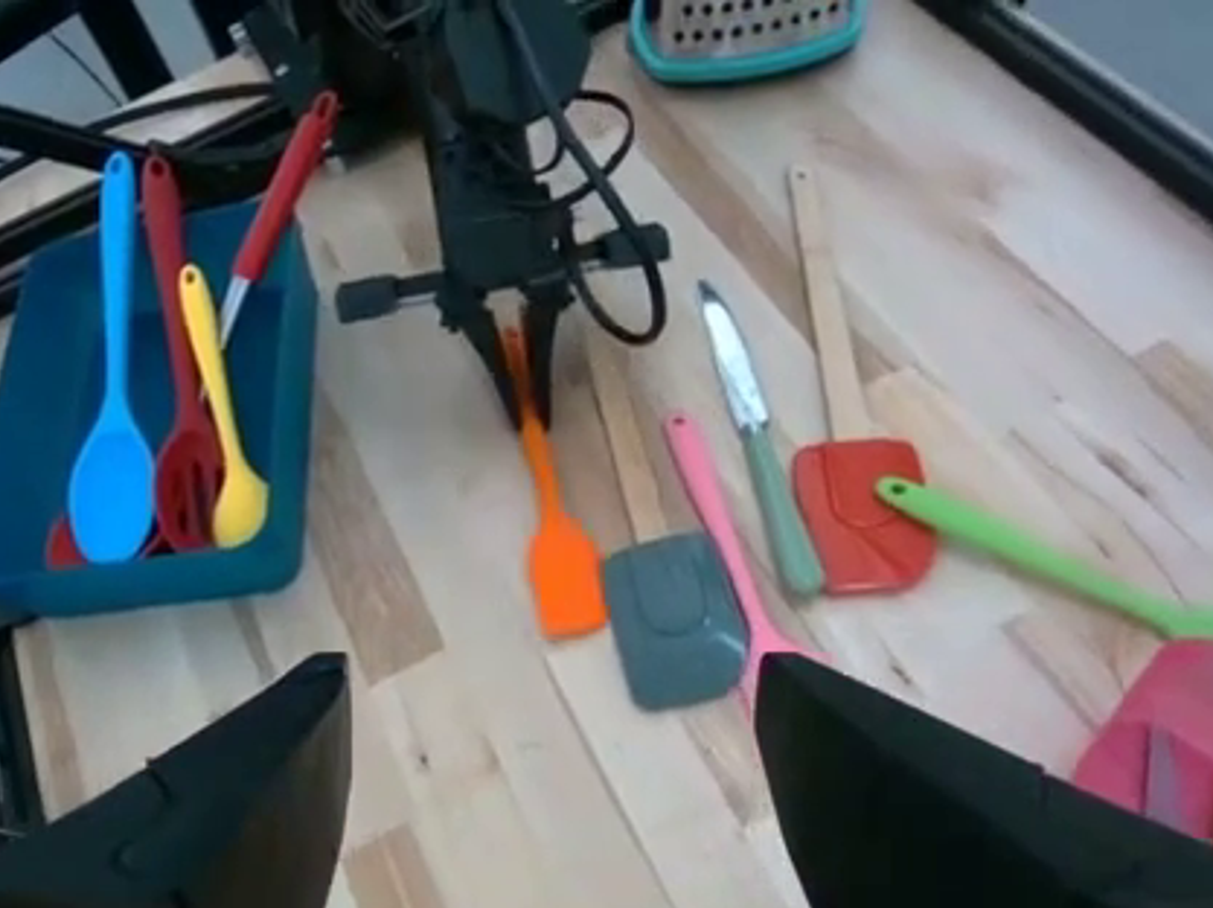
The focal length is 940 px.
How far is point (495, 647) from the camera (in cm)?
49.1
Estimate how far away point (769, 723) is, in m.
0.103
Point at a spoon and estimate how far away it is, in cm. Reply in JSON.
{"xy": [190, 464], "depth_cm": 55.2}
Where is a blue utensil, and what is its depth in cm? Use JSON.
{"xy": [111, 470], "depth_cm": 55.6}
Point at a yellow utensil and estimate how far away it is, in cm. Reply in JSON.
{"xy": [234, 504], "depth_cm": 53.8}
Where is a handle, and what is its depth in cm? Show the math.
Location: (301, 161)
Edge pixels: (245, 277), (331, 92)
Span in pixels = √((331 - 245)² + (277 - 92)²) = 204 px
True span ≈ 12.8 cm
Depth = focal length × true span / span in pixels = 940 × 12.8 / 204 = 59.0 cm
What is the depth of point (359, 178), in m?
0.689
